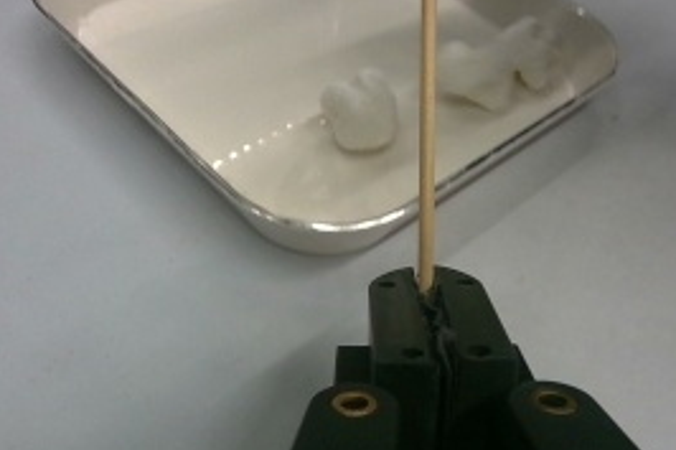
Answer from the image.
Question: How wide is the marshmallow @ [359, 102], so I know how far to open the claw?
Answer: Roughly 2.1 cm.

